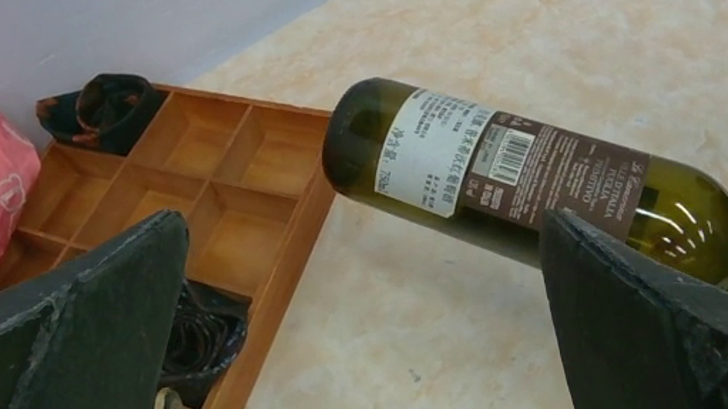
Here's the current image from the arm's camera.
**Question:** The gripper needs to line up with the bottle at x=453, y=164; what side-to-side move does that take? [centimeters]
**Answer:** Right 4.6 centimeters.

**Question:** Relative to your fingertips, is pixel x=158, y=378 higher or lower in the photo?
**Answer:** Lower.

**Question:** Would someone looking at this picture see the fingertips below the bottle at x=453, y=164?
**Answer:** Yes.

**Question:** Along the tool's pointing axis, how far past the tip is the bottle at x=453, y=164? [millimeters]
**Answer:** 110 millimeters.

